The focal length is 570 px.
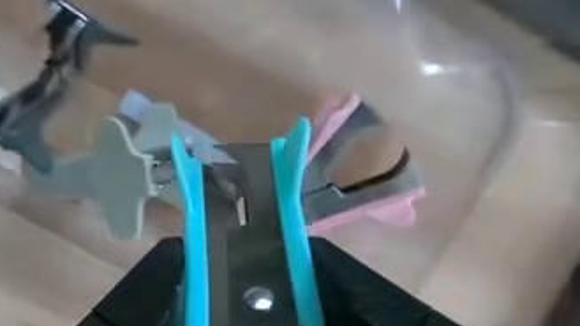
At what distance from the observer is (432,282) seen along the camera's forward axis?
248mm

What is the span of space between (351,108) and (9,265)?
0.142 metres

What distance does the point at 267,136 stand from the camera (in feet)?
0.727

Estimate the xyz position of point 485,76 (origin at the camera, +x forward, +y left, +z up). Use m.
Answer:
(0.240, -0.075, 0.034)

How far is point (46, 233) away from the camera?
0.678 ft

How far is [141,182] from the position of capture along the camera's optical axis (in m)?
0.165

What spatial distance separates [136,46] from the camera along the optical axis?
0.205 m

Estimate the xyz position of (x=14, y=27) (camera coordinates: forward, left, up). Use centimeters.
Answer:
(19.4, 9.9, 4.9)

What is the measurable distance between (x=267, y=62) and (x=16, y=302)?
5.22 inches

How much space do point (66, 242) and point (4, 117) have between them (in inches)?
2.79

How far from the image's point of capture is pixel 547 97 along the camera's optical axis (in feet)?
0.813

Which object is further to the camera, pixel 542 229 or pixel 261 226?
pixel 542 229

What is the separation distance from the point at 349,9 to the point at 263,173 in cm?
12.1

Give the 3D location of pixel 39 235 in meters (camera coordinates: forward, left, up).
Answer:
(0.206, 0.095, -0.028)

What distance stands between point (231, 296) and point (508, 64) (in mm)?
182

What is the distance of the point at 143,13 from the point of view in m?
0.204

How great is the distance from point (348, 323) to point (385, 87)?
0.161 m

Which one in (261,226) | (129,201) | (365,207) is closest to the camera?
(261,226)

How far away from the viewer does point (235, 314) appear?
95 mm

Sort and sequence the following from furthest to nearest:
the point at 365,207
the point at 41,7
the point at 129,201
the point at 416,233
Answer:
the point at 416,233
the point at 365,207
the point at 41,7
the point at 129,201

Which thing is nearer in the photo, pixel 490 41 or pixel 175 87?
pixel 175 87

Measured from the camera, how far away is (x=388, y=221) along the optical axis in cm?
23.5

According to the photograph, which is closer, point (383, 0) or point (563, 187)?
point (383, 0)
